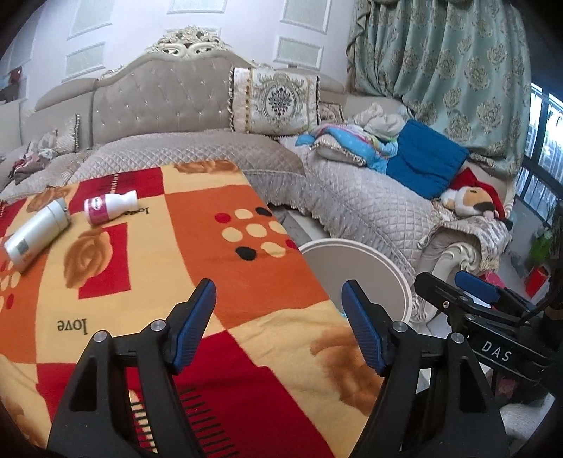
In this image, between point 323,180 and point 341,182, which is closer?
point 341,182

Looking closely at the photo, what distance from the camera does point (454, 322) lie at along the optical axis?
8.4 cm

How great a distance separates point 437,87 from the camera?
0.90m

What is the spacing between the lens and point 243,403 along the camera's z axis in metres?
0.15

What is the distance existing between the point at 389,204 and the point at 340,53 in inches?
74.66

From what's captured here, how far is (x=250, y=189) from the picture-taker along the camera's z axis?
1.544 ft

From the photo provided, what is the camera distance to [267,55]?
144.1cm

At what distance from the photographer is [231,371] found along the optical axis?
0.17m

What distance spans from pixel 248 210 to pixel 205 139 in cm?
95.6

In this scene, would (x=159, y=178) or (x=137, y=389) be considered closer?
(x=137, y=389)

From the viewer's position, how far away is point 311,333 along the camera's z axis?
0.22 m

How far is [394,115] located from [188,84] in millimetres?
1422

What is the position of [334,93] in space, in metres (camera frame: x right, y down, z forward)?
(0.527, -1.297, 1.718)

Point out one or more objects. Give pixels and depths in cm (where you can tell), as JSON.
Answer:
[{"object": "pink label", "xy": [97, 212], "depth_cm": 28.1}, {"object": "plush toy", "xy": [471, 201]}, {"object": "larger white flask", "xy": [35, 232]}, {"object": "grey quilted corner sofa", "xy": [352, 197], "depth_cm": 93.3}, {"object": "blue pillow", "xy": [425, 165], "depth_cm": 92.6}]

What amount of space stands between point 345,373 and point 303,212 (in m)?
1.18

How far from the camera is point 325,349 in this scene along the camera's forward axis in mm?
202

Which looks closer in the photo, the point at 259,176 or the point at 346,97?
the point at 259,176

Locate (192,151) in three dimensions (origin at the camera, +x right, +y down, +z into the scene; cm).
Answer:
(-44.6, -40.9, 101.2)
